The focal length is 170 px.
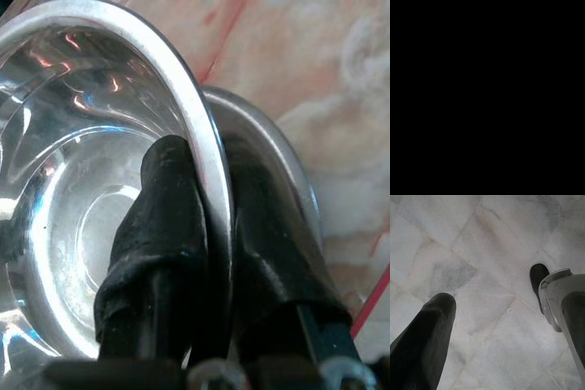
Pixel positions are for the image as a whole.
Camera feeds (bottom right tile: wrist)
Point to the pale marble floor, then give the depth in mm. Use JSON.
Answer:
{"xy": [488, 256], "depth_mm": 588}

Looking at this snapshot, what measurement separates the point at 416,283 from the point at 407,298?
0.247ft

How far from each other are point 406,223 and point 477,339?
1.701ft

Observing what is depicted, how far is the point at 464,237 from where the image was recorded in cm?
59.9

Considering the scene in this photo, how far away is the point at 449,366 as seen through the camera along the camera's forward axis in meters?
0.693

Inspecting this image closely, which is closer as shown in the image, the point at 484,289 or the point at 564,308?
the point at 564,308

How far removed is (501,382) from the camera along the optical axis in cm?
65.0

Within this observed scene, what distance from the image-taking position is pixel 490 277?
0.600 metres

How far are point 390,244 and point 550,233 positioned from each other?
59.8 centimetres

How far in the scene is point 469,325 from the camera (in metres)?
0.648

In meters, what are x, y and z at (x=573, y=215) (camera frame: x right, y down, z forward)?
(0.274, -0.249, 0.515)

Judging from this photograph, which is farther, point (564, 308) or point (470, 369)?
point (470, 369)

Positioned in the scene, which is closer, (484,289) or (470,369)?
(484,289)

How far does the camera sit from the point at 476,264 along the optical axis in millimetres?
603

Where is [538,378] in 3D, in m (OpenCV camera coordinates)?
(0.194, 0.328, 0.618)

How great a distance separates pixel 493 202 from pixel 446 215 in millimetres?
177

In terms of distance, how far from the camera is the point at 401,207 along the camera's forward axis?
0.650 m

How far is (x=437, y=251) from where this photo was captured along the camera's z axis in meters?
0.628
